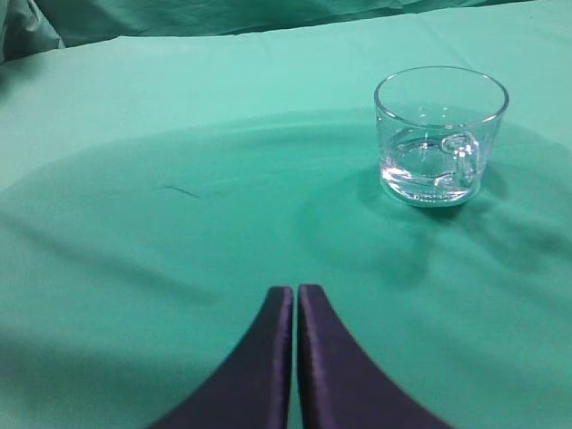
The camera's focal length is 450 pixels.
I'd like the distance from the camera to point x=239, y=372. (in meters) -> 0.078 m
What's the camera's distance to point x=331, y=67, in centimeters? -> 52.8 cm
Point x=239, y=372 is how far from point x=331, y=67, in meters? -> 0.497 m
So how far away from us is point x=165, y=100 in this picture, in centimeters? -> 50.2 cm
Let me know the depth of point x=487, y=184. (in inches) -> 13.6 in
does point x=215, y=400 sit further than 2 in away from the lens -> Yes
